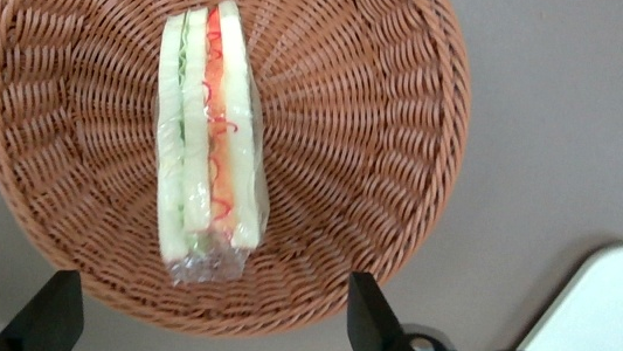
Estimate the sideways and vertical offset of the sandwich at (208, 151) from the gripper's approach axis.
left 0.009 metres / up 0.033 metres
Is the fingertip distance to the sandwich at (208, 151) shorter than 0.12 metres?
yep
